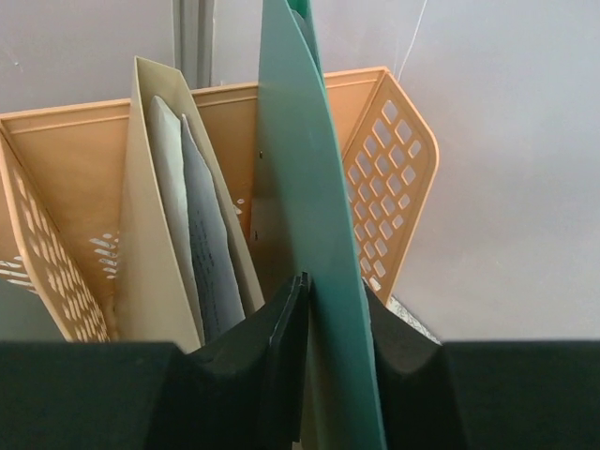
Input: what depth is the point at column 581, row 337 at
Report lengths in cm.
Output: Close to 34.3 cm.
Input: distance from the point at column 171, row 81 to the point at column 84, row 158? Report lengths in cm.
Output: Somewhere around 8.6 cm.
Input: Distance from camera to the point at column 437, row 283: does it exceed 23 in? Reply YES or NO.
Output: NO
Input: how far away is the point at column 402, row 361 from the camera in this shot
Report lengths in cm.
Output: 6.9 cm or so.
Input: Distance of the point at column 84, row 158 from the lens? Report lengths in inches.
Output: I'd say 9.8 in.
